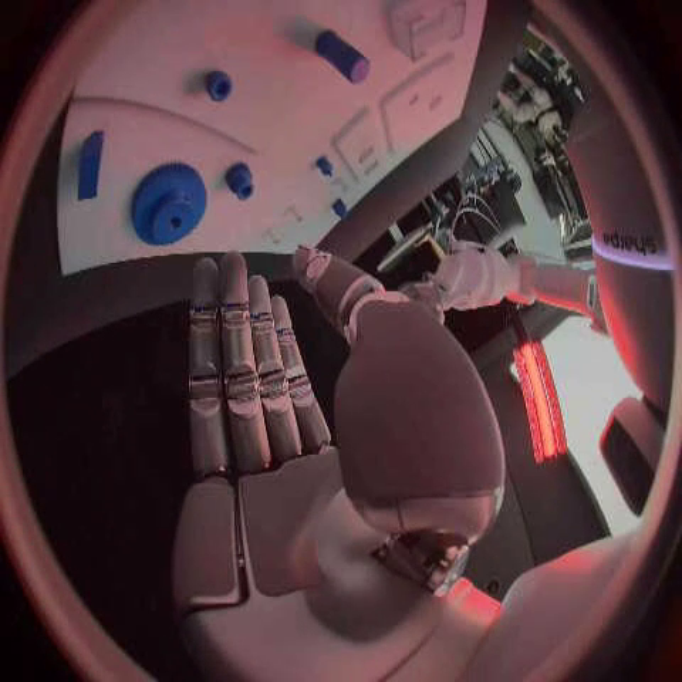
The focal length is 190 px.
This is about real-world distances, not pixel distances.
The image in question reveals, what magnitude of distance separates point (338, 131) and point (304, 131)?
4.6 cm

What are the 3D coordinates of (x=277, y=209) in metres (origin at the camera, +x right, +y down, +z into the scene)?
(-0.073, -0.134, 0.217)

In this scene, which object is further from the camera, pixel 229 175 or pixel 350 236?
pixel 350 236

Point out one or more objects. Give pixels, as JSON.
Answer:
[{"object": "gear", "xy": [169, 203]}]

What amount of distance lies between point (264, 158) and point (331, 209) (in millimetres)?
181

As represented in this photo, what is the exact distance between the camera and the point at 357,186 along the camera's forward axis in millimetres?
283

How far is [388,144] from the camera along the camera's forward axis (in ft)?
0.697

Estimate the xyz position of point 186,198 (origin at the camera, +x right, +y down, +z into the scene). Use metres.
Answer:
(-0.108, -0.083, 0.100)

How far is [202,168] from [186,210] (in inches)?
1.24

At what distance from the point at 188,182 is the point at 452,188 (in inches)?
34.47

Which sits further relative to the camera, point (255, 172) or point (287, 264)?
point (287, 264)

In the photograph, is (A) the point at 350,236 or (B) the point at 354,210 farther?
(A) the point at 350,236

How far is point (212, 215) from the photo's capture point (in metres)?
0.151

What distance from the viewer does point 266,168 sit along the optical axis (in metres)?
0.151

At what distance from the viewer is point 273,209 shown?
0.211 metres

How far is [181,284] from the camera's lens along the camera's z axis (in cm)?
20.3

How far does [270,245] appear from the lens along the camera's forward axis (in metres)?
0.277

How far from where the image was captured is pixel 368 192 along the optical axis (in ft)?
1.061
